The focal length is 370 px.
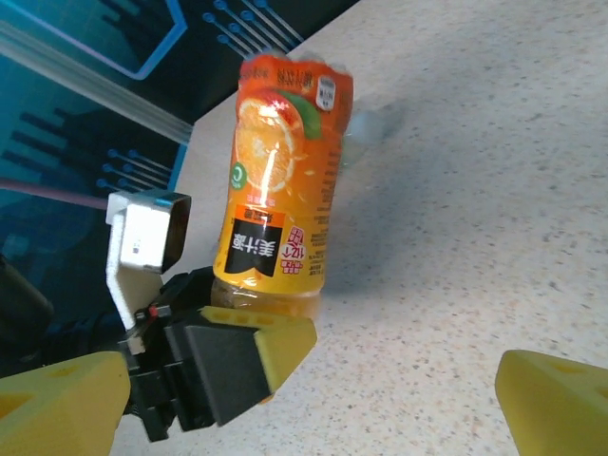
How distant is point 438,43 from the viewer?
0.38 meters

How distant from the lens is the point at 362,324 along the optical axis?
32.8cm

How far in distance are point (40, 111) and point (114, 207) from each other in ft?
2.33

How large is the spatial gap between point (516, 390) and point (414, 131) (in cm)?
31.0

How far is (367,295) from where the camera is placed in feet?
1.10

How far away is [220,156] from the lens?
69.0 cm

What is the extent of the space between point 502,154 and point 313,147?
17.7cm

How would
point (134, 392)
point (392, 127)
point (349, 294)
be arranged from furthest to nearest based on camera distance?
point (392, 127) > point (349, 294) > point (134, 392)

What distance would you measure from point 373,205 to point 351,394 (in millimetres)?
174

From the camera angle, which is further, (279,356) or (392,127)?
(392,127)

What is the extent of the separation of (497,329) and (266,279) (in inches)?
6.33

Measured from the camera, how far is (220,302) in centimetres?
21.5

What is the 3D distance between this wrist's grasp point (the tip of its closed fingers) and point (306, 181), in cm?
11.7

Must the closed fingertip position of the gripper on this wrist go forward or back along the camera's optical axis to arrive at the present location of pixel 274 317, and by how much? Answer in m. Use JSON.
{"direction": "forward", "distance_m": 0.109}

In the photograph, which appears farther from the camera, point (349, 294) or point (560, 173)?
point (349, 294)

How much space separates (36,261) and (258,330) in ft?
2.31

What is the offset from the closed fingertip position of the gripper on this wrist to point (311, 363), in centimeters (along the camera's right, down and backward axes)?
(0.4, 9.2, -26.3)

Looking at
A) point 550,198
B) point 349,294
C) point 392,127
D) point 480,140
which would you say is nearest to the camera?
point 550,198

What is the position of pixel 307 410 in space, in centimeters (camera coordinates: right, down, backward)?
(0.2, 16.4, -34.0)

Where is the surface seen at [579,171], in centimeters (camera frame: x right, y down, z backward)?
(18.0, -4.0, -24.1)

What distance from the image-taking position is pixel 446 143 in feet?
1.07

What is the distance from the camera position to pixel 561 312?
0.22 meters

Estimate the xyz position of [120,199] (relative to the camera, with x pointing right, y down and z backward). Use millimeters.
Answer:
(-101, -18, -203)

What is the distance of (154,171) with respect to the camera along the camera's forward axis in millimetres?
873

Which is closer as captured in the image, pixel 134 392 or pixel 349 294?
pixel 134 392

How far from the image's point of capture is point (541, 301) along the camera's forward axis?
0.762 feet

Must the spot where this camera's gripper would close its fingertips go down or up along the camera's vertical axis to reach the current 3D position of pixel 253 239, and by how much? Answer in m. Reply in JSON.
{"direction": "up", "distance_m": 0.030}
